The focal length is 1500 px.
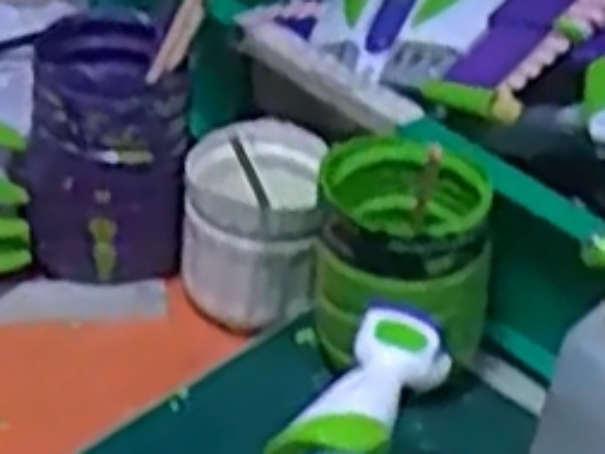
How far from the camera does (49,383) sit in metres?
0.566

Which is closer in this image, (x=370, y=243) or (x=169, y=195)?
(x=370, y=243)

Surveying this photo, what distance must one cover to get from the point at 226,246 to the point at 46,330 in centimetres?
7.8

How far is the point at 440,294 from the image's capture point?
52.5 centimetres

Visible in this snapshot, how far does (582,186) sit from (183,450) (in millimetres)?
232

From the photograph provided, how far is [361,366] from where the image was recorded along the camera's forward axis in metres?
0.457

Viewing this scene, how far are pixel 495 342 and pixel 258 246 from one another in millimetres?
99

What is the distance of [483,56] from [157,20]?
0.450ft

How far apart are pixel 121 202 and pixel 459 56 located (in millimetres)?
155

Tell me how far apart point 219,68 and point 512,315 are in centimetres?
15.4

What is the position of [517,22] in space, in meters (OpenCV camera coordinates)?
(0.092, -0.087, 0.637)

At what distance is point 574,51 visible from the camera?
1.992 ft

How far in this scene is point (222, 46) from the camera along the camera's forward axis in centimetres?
60.8

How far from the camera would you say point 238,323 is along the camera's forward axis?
594 millimetres

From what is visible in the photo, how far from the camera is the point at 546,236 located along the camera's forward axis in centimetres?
55.5

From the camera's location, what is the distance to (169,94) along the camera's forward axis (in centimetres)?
56.7

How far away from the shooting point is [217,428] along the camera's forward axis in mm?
537

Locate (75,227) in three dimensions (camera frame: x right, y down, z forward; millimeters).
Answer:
(-87, 0, 585)

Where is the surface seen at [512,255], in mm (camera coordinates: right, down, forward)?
(78, 11, 556)
